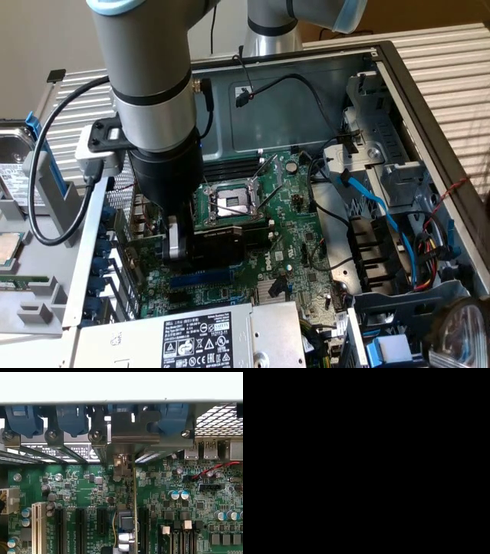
(1) Along the viewing direction, how far away is the motherboard at column 72, row 485?
A. 103mm B. 198mm C. 53mm
Solution: B
(2) So how far away from us is point column 76, row 530 in this picture?
A. 193mm B. 364mm
Solution: A
(3) Distance from the motherboard at column 72, row 485 to point column 61, row 431?
A. 113mm B. 175mm C. 74mm D. 269mm
Solution: A
(4) Judge whether point column 232, row 423 lies more than 71mm away from the camera.
A. No B. Yes
Solution: B
(5) How far from the camera would you say point column 186, row 531 is?
A. 486mm B. 193mm C. 306mm
Solution: B
(6) How much distance separates the camera from point column 213, row 439?
A. 268mm B. 384mm C. 187mm D. 131mm
Solution: C
(7) Which is nearer to us in this shot, point column 61, row 431 or point column 84, row 516?
A. point column 61, row 431 B. point column 84, row 516
Solution: A
(8) What's the z-distance of point column 218, row 441 from the camera?
A. 64mm B. 111mm C. 195mm
Solution: C
